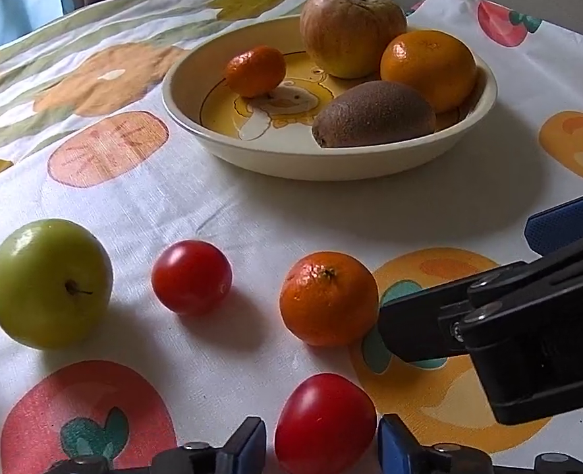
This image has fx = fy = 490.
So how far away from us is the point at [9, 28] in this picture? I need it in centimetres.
Looks like 124.3 cm.

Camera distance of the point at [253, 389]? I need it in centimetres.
Around 17.3 cm.

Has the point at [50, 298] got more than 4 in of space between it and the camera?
yes

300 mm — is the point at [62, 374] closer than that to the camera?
yes

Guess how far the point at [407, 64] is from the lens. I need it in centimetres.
It's roughly 26.3 cm from the lens.

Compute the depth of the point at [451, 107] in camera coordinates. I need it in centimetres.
27.4 cm.

